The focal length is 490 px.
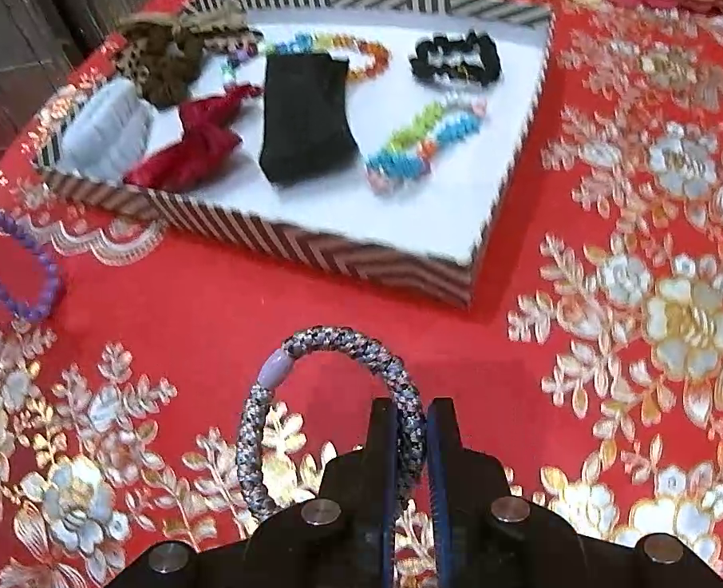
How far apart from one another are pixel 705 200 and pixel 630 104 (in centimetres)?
8.8

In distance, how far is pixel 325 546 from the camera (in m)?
0.07

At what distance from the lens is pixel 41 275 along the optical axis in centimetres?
28.9

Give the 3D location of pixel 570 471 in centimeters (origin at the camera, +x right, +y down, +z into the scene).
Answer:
(8.1, 7.1, 17.3)

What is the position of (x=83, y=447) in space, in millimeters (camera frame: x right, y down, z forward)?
(-145, 79, 217)

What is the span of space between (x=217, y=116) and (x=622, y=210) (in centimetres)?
25.3

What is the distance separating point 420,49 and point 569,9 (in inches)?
6.18

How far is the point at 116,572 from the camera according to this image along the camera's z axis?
182 mm

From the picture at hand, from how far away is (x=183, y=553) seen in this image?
2.70 inches

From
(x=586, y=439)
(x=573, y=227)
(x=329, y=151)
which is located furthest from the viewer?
(x=329, y=151)

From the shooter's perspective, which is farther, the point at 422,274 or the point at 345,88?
the point at 345,88

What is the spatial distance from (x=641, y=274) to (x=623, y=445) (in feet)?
0.28

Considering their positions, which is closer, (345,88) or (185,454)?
(185,454)

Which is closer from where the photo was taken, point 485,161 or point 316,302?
point 316,302

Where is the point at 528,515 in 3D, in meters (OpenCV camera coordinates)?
(0.028, 0.038, 0.075)

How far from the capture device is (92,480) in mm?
208

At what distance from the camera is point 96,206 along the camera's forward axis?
1.008ft

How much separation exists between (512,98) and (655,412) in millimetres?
206

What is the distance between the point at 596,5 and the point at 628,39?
0.192 feet

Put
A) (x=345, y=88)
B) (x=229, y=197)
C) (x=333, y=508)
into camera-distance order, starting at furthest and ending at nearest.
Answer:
(x=345, y=88) → (x=229, y=197) → (x=333, y=508)

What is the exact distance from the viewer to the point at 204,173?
27.2cm

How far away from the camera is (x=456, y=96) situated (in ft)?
0.95

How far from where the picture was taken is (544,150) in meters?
0.26
